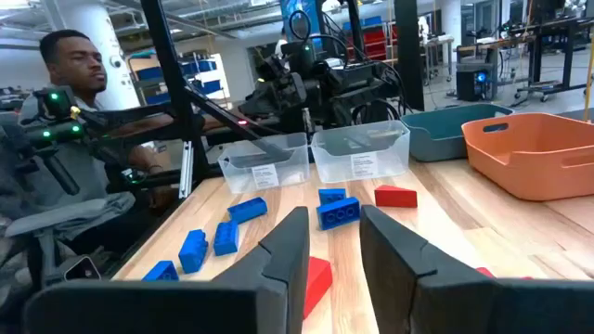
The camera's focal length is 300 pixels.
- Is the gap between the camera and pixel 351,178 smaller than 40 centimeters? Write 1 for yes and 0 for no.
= 0
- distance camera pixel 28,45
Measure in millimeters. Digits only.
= 3614
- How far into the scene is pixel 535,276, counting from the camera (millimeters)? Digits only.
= 304
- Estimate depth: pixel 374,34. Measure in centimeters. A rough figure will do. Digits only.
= 416
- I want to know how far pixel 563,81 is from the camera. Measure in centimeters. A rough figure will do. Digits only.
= 397
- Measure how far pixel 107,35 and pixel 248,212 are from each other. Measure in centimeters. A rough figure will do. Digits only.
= 374
